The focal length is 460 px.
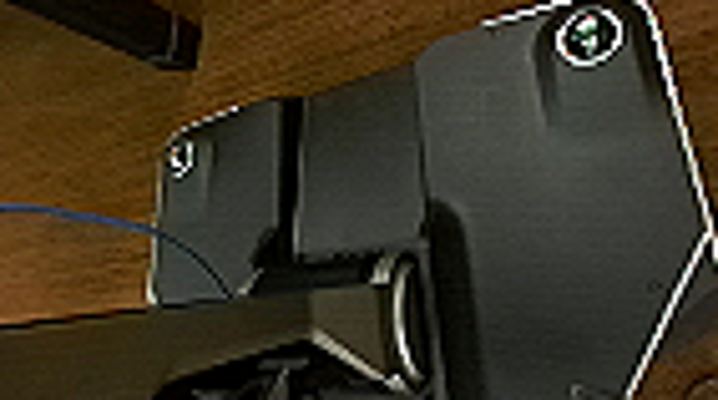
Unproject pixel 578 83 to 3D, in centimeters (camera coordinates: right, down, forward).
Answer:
(20.7, -11.0, 42.7)

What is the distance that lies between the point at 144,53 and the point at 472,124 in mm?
724

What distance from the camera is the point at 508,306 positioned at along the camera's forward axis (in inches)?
16.16

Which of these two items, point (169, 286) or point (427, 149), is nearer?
point (427, 149)

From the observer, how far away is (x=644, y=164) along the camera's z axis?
15.39 inches

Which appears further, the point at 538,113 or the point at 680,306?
the point at 538,113

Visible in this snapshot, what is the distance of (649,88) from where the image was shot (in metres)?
0.400

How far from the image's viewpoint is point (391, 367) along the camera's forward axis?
365 mm

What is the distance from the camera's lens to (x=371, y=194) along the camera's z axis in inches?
21.39

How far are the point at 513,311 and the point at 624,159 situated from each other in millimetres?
166

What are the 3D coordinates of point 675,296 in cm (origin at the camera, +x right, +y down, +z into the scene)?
(24.8, 7.6, 35.5)

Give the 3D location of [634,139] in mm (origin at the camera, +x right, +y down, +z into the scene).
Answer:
(243, -54, 398)

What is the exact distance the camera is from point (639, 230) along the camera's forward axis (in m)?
0.382

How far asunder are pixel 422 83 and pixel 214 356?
37.5 centimetres

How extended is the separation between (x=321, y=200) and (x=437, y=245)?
19.0cm

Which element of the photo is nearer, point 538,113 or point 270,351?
point 270,351

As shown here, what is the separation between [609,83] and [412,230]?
0.775 ft

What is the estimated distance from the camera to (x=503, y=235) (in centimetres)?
42.7

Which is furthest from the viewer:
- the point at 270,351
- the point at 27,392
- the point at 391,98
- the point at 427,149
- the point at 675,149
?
the point at 391,98

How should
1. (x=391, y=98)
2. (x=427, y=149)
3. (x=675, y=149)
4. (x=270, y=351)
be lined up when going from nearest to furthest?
(x=270, y=351) < (x=675, y=149) < (x=427, y=149) < (x=391, y=98)

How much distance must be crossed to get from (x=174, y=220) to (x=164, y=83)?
396mm

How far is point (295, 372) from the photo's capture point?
338 millimetres

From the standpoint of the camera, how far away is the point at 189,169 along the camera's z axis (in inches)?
26.00
